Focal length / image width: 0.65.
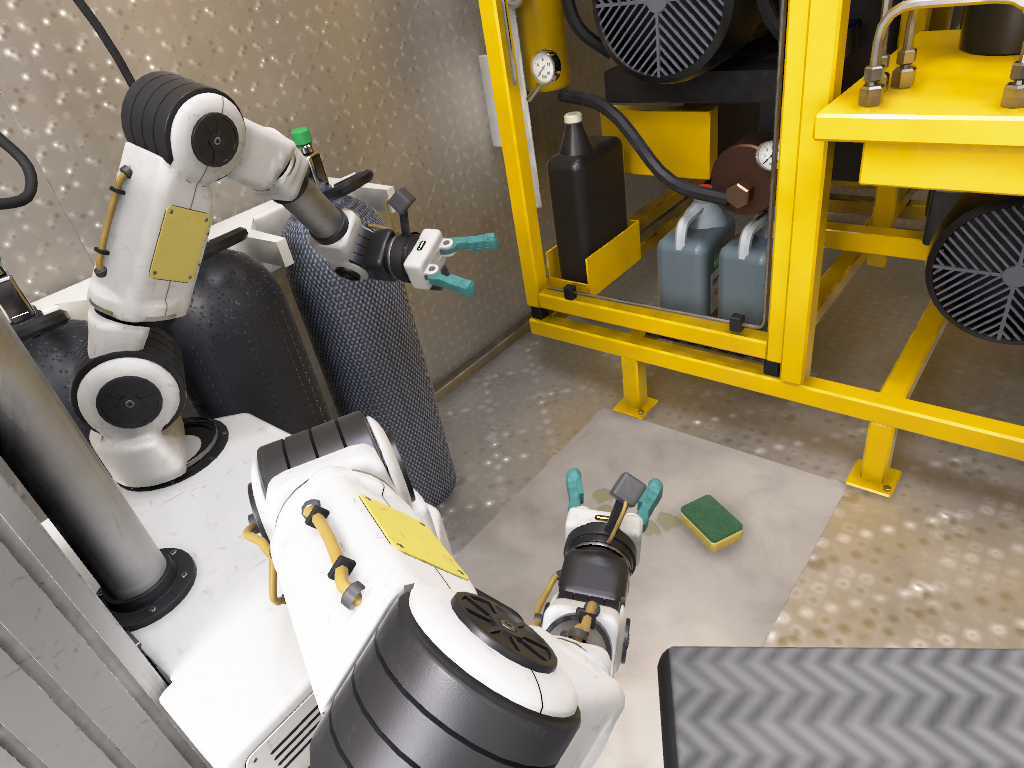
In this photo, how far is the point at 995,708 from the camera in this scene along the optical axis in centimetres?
37.9

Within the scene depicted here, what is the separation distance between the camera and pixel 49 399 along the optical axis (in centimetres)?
49.7

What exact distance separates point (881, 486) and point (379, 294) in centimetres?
93.3

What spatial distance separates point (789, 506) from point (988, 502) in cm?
31.9

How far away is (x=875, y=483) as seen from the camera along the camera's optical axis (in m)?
1.204

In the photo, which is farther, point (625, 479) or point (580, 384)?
point (580, 384)

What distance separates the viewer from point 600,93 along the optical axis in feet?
6.195

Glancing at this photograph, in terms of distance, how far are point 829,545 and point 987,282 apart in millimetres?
473

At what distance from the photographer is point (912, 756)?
36.5 centimetres

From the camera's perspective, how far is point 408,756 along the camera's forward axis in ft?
0.779

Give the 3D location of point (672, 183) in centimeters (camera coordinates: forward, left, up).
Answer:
(121.2, -28.8, 36.0)

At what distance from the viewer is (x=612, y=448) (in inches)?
55.28

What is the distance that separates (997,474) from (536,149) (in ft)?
4.027

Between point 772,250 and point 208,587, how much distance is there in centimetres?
103.3

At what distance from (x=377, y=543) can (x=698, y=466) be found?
108.0cm

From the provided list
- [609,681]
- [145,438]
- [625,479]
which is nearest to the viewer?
[609,681]

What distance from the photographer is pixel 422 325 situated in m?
1.574

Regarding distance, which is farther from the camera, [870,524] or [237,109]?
[870,524]

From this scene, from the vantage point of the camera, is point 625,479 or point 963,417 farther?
point 963,417

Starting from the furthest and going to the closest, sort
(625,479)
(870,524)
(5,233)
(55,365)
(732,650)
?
(870,524) → (5,233) → (55,365) → (625,479) → (732,650)

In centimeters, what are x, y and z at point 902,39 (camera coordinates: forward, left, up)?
(125.5, -72.7, 64.1)

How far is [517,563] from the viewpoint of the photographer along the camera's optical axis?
1190 mm

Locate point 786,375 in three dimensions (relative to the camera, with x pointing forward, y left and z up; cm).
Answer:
(120.0, -48.8, 1.5)
